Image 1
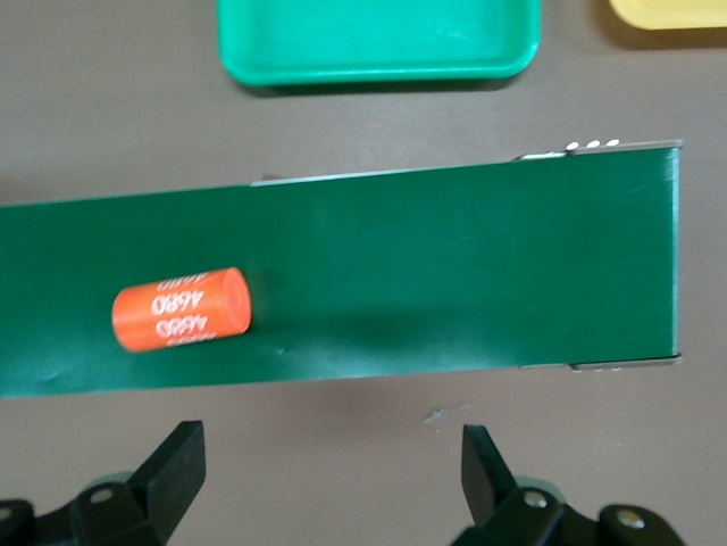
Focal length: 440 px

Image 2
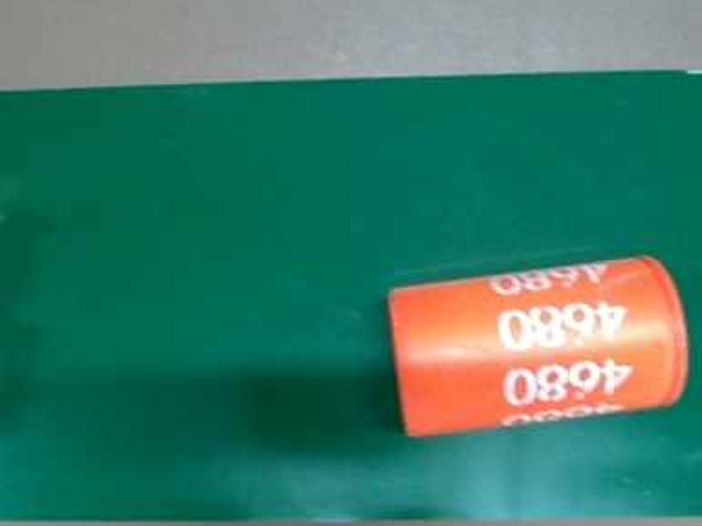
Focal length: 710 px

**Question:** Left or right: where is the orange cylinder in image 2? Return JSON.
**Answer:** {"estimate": "right"}

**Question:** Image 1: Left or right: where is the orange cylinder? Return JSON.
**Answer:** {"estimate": "left"}

